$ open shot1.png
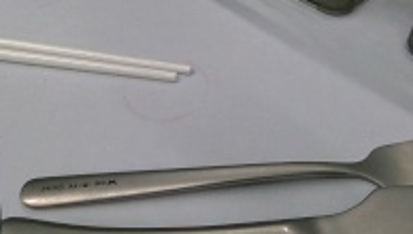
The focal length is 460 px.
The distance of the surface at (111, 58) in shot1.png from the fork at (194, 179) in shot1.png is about 0.083 m.
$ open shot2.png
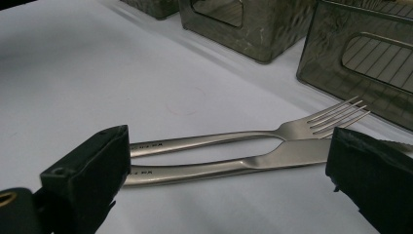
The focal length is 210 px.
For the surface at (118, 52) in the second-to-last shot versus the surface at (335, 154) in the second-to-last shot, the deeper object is the surface at (118, 52) in the second-to-last shot.
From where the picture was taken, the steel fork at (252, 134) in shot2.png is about 0.170 m away.
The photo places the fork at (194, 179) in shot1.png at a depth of 0.176 m.
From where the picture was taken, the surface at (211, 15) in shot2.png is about 0.250 m away.
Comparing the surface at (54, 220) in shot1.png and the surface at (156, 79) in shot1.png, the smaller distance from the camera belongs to the surface at (54, 220) in shot1.png.
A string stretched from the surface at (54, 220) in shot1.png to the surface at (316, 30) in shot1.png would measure 0.150 m.
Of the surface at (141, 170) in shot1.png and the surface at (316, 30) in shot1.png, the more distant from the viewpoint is the surface at (316, 30) in shot1.png.
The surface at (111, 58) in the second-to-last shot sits 0.225 m from the camera.
